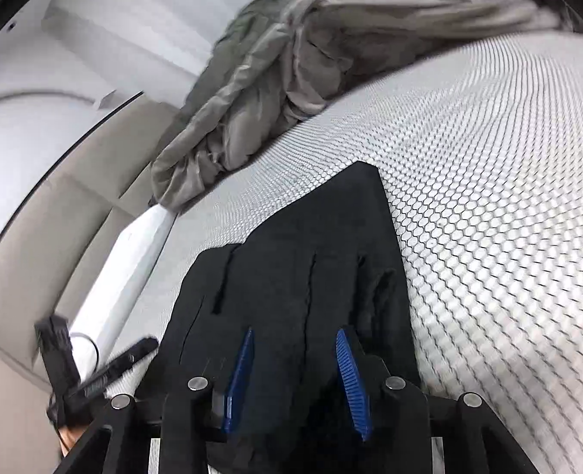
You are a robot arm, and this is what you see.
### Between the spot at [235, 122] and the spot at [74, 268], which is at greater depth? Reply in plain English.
Farther: the spot at [74, 268]

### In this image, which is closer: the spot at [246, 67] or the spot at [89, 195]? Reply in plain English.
The spot at [246, 67] is nearer.

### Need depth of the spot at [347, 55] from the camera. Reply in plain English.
Close to 53.0 cm.

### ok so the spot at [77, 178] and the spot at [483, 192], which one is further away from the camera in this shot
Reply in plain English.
The spot at [77, 178] is the more distant one.

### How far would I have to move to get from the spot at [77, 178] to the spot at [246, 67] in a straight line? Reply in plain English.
About 146.2 cm, straight-line.

